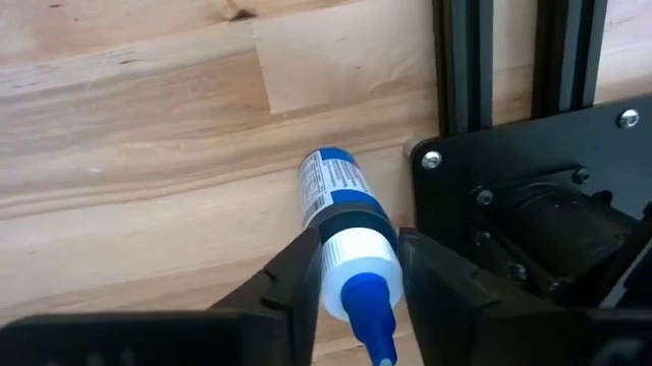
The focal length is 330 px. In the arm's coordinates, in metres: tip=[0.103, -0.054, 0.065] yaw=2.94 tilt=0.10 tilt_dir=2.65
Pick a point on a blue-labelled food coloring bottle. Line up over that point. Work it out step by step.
Blue-labelled food coloring bottle: pixel (341, 220)
Where the gripper would land: (360, 240)
Error right in the picture ~ -0.006 m
Error up in the picture ~ 0.006 m
Picture right, in the arm's axes = (cos(yaw), sin(yaw)) = (cos(2.94), sin(2.94)) = (-0.980, 0.200)
Picture up, in the arm's axes = (-sin(yaw), cos(yaw)) = (-0.200, -0.980)
Move = error right * picture right + error up * picture up = -0.006 * (-0.980, 0.200) + 0.006 * (-0.200, -0.980) = (0.005, -0.007) m
Target = tip + move = (0.103, -0.054) + (0.005, -0.007) = (0.108, -0.061) m
Length of the move = sqrt(0.005**2 + (-0.007)**2) = 0.009 m
Lined up before the move (within 0.02 m)? 0.009 < 0.02, so yes
